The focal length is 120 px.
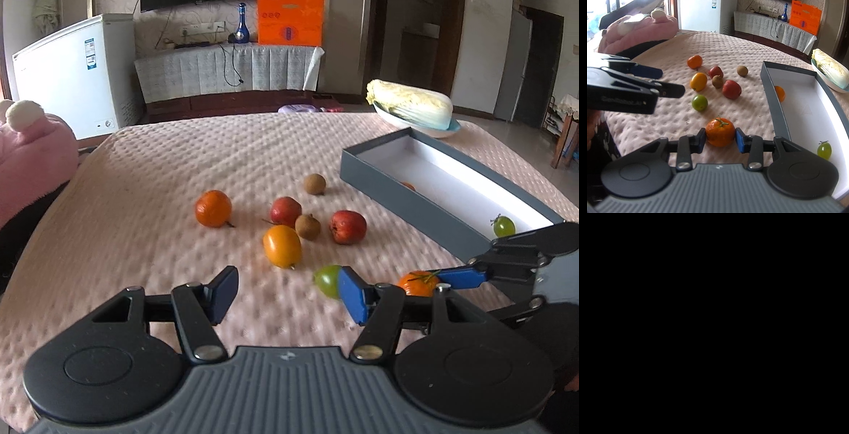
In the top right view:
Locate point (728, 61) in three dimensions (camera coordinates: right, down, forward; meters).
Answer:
(0.025, -0.114, 0.335)

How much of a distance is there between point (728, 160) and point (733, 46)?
394 millimetres

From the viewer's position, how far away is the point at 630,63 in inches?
5.33

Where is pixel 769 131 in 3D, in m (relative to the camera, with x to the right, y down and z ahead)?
(0.080, 0.049, 0.180)

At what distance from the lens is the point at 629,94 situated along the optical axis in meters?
0.072

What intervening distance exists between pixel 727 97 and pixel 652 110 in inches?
5.92

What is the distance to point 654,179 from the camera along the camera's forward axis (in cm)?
4.1

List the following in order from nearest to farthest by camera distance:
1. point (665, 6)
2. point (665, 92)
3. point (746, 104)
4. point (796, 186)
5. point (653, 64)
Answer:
point (796, 186), point (665, 92), point (746, 104), point (653, 64), point (665, 6)

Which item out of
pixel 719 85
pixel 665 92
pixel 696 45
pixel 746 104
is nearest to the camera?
pixel 665 92

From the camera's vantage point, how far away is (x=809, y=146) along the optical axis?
153 millimetres

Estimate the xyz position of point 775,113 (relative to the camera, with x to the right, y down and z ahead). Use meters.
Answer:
(0.089, 0.020, 0.179)

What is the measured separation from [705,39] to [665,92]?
425mm

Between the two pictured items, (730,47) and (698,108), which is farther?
(730,47)

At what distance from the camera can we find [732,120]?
7.67 inches

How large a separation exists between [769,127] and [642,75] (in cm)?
22.1

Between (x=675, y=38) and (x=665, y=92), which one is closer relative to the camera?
(x=665, y=92)

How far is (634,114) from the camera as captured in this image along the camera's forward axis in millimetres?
180

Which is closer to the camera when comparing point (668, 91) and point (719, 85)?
point (668, 91)

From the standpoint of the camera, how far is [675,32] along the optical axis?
435mm

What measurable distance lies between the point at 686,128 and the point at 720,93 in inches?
3.78

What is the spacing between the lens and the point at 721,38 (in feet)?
1.581

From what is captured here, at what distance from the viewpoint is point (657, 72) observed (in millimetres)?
181

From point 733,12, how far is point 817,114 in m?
2.072
